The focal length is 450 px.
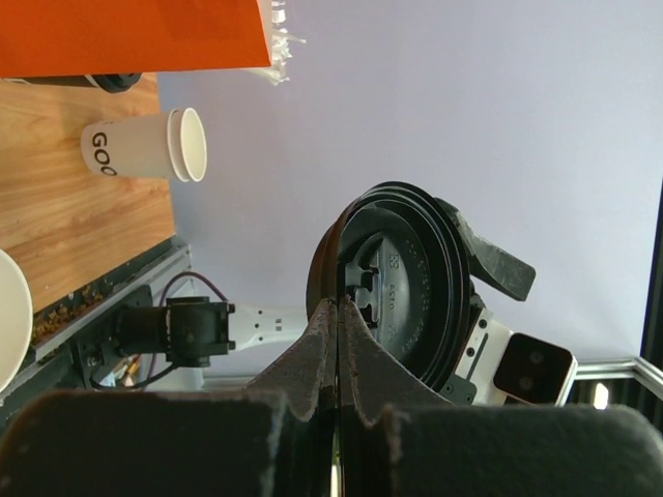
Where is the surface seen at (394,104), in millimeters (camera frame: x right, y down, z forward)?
(116, -266, 823)

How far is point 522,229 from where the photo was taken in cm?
87.4

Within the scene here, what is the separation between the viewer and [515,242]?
880 millimetres

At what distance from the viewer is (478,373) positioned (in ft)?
0.951

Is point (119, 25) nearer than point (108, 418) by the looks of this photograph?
No

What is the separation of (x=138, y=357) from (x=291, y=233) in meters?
0.363

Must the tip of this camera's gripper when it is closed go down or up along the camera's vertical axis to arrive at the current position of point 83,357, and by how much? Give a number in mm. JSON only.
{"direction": "down", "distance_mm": 104}

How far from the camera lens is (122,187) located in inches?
24.79

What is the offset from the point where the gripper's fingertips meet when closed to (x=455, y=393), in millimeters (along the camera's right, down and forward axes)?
(73, 70, 120)

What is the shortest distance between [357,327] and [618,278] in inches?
38.45

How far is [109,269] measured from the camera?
58.6 centimetres

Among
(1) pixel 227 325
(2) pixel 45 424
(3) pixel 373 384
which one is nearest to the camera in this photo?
(2) pixel 45 424

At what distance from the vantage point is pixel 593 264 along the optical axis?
88.9cm

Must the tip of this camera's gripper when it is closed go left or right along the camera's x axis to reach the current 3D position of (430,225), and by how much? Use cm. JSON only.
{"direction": "right", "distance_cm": 4.1}

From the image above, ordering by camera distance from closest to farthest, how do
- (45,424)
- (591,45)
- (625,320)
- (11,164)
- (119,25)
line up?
(45,424), (119,25), (11,164), (591,45), (625,320)

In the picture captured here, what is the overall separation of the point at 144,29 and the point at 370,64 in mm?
634

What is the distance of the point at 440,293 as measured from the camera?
8.17 inches

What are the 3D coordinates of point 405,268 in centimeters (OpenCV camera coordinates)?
(3.3, 0.9, 19.9)

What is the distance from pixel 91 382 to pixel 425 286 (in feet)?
1.491

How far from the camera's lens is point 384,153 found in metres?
0.844

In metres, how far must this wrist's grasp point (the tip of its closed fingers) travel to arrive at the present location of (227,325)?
0.450

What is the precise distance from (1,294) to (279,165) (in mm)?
618

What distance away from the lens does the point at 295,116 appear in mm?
830

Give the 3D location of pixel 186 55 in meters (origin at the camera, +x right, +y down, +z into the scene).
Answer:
(-0.081, -0.108, 0.252)

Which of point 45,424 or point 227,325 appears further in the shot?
point 227,325

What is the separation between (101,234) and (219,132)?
1.124 feet

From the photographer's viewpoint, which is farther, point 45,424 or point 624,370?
point 624,370
